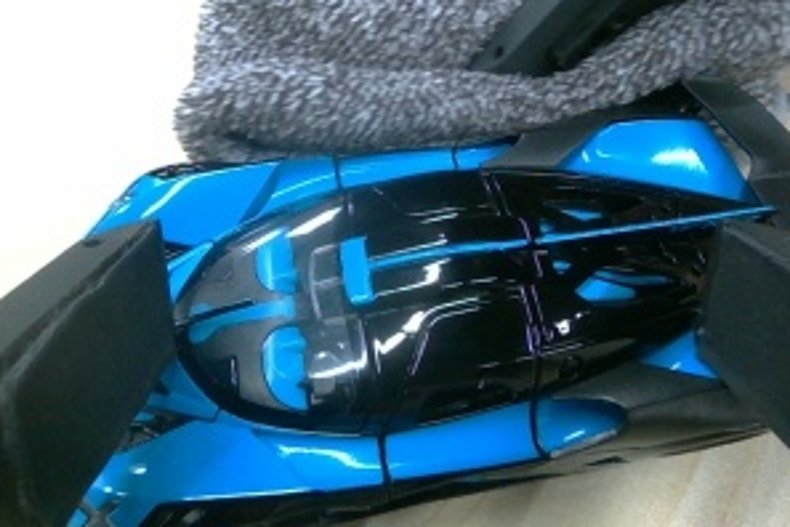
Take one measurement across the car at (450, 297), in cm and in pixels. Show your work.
Physical span ~ 6.3 cm
Endpoints: (427, 149), (480, 488)
Span in the image = sqrt((480 - 427)**2 + (488 - 149)**2) = 343 px
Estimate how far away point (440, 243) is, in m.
0.094
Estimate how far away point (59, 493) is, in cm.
6.3
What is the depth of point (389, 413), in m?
0.089
